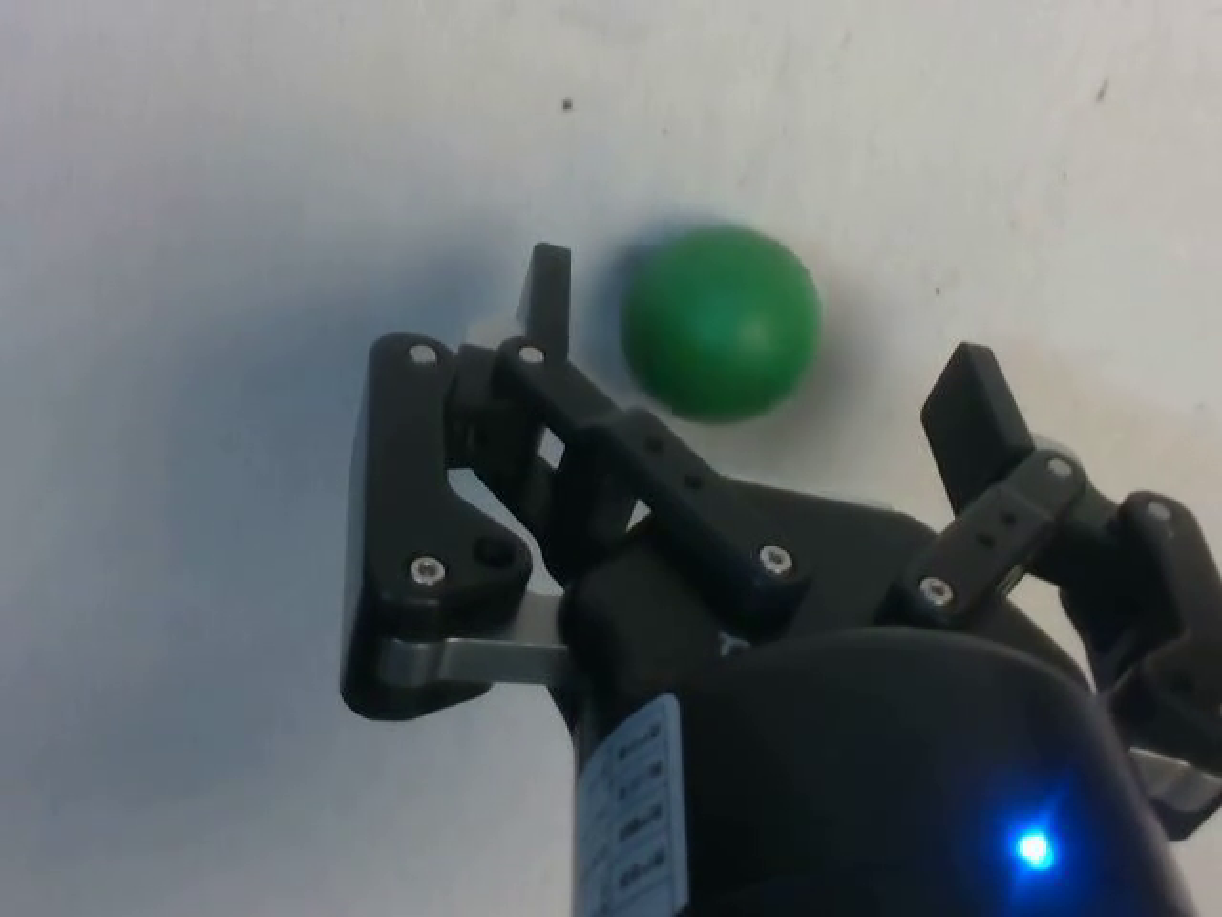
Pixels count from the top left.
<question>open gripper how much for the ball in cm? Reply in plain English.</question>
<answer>roughly 4.3 cm</answer>
